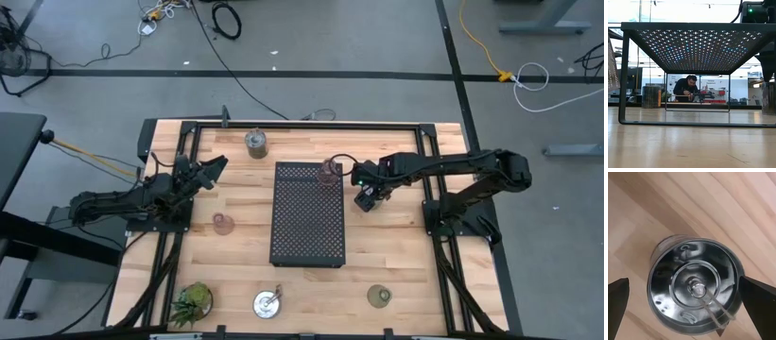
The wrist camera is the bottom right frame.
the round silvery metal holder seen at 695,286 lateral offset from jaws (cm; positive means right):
+0.7
